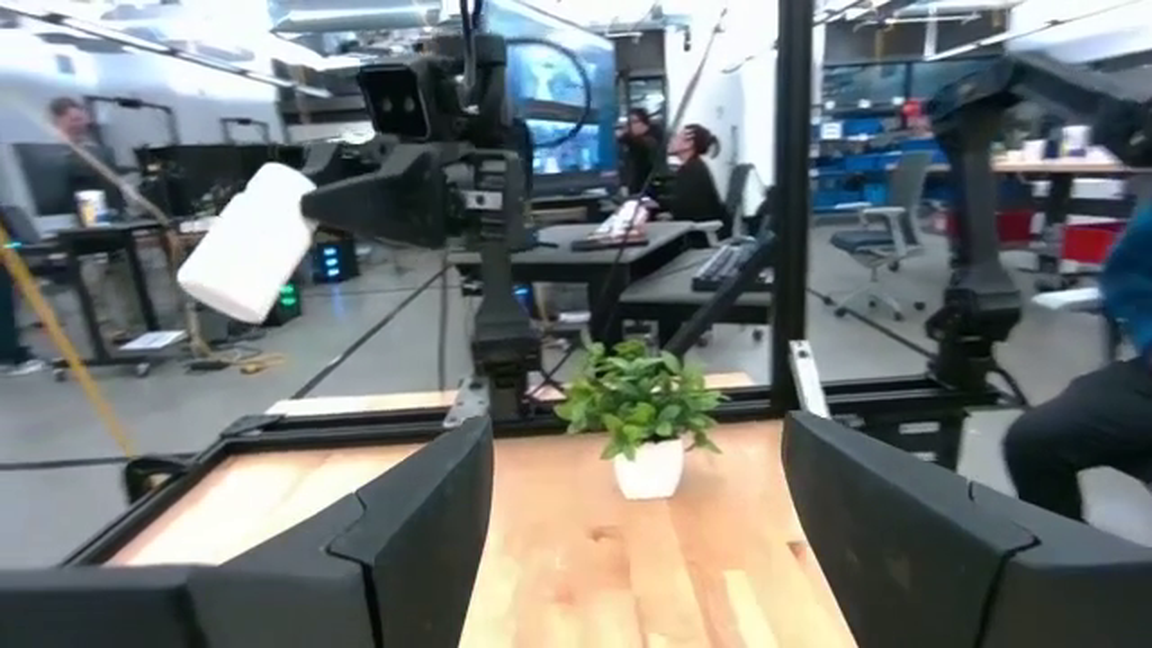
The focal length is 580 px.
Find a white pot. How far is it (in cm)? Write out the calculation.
Position in the image: (650, 474)
Opposite edges: (617, 476), (682, 466)
Apparent size = √((682 - 617)² + (476 - 466)²) = 66 px
Real size ≈ 6.8 cm
Depth = focal length · real size / apparent size = 580 · 6.8 / 66 = 59.8 cm
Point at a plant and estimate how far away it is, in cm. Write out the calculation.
Position in the image: (641, 398)
Opposite edges: (568, 397), (719, 403)
Apparent size = √((719 - 568)² + (403 - 397)²) = 151 px
Real size ≈ 14.9 cm
Depth = focal length · real size / apparent size = 580 · 14.9 / 151 = 57.2 cm
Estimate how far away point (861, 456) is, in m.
0.08
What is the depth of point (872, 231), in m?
3.93
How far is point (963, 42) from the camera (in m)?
4.57
